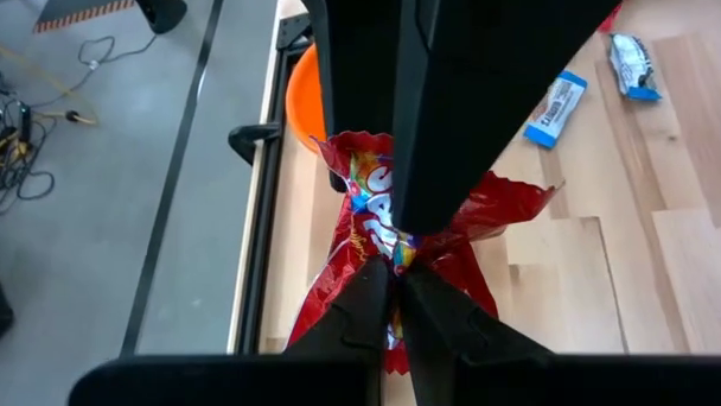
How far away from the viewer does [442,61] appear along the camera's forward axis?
2.53 inches

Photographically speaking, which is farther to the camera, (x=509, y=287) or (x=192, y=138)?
(x=192, y=138)

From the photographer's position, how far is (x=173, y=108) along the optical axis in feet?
6.496

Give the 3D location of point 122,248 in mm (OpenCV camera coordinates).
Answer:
(-1073, 206, 1714)

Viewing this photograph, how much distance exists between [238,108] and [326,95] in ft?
6.018

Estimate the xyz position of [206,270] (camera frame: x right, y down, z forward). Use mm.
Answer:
(-607, 265, 1508)

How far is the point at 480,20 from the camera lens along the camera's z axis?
0.062 meters

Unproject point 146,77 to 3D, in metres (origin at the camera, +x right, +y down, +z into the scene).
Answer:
(-1.215, -0.710, 2.166)

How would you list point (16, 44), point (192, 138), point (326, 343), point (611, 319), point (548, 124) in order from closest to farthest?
1. point (326, 343)
2. point (611, 319)
3. point (548, 124)
4. point (192, 138)
5. point (16, 44)

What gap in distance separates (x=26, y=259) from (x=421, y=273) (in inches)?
97.43

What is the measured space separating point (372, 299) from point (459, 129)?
0.037 meters

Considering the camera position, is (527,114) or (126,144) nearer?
(527,114)

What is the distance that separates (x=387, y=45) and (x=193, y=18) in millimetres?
2556

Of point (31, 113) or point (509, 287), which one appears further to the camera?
point (31, 113)

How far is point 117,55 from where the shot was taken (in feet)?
7.687

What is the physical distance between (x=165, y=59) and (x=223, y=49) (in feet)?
1.339

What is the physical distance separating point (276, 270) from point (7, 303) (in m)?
2.100

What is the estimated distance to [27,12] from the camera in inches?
115.69

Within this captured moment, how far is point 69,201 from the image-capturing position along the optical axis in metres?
1.953

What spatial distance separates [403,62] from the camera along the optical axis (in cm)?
7.2

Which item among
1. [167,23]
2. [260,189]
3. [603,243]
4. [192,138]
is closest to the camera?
[603,243]

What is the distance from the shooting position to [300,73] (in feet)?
1.256

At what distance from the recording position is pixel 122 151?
1.973 meters
